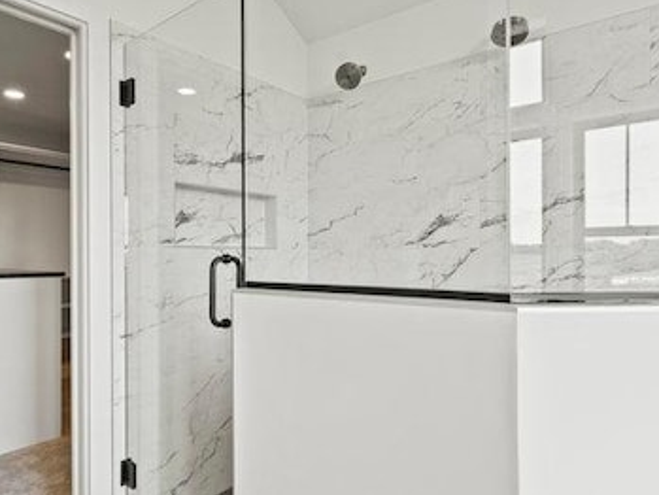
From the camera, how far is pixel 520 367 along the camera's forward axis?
2.98 ft

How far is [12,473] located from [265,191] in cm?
200

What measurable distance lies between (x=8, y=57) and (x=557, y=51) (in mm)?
2932

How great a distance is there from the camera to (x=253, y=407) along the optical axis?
1.33 metres

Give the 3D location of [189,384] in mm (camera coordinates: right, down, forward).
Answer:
(-622, 603, 2076)

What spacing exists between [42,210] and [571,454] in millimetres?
5186

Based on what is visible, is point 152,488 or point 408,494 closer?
point 408,494

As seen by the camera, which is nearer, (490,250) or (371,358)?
(371,358)

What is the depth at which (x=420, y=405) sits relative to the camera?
1.02m

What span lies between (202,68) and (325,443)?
1.56 m

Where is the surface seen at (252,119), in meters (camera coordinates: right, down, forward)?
(-0.34, -0.52, 2.06)

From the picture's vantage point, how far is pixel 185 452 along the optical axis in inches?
81.1

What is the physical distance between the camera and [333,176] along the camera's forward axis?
2.46 m

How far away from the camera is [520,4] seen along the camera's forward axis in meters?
1.72

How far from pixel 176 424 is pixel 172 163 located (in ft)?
3.64

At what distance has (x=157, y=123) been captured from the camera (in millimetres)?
1973

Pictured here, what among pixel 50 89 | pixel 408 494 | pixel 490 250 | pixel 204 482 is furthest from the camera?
pixel 50 89

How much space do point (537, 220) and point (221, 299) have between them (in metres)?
1.29

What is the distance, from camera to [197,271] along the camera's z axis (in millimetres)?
2048

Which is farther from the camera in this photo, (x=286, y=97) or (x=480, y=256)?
(x=286, y=97)

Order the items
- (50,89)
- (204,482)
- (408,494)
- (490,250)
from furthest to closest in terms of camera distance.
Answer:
(50,89), (204,482), (490,250), (408,494)

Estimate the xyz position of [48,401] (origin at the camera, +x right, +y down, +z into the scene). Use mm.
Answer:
(-1746, 953, 2816)

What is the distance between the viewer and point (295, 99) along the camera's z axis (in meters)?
2.31
